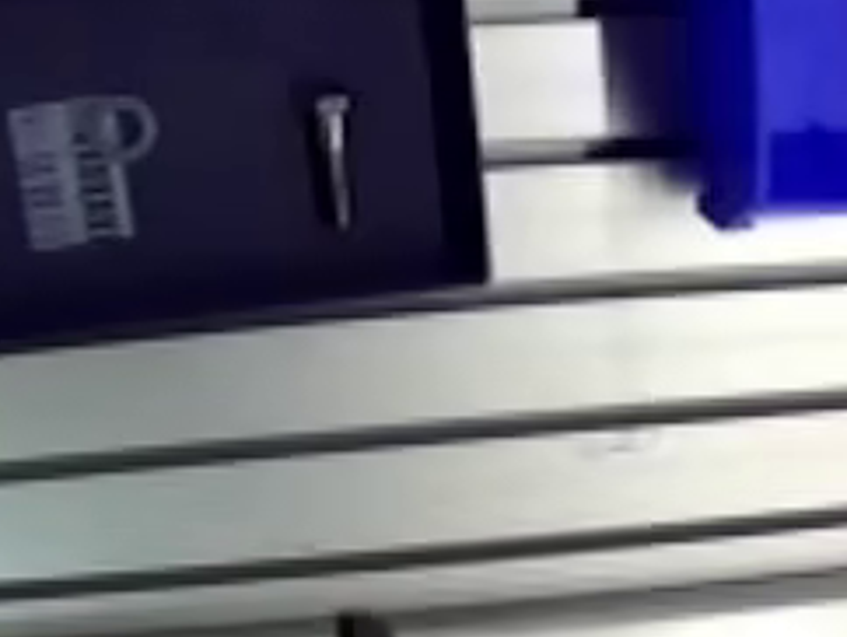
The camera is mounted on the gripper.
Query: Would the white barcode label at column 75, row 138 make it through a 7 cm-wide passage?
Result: yes
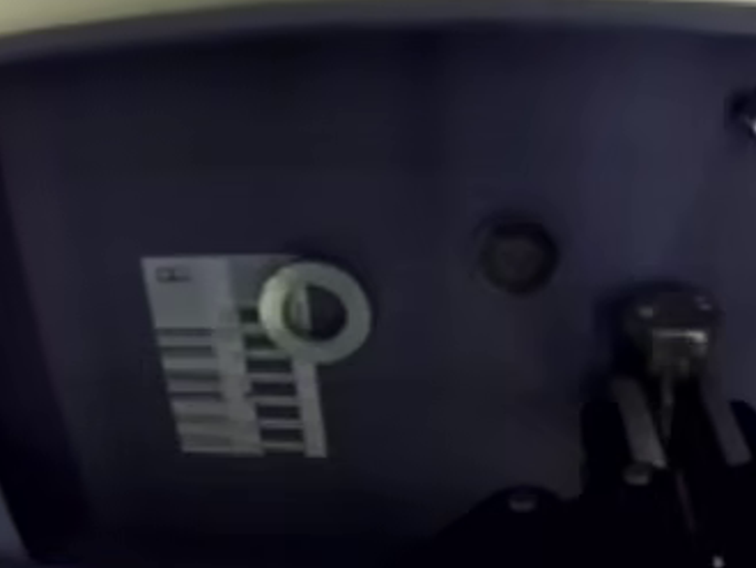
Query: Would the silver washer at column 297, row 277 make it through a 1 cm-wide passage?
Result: no
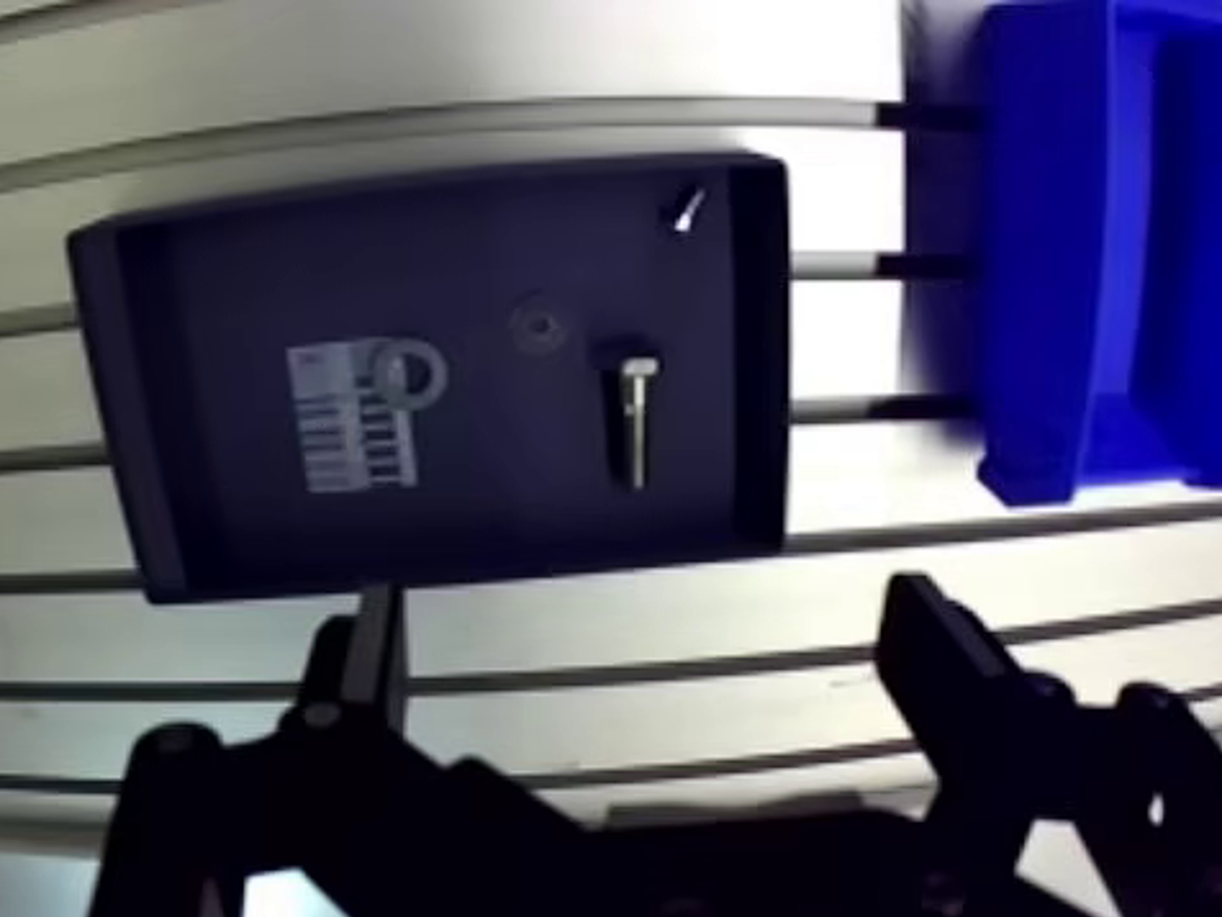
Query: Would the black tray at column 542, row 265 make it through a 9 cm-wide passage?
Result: no
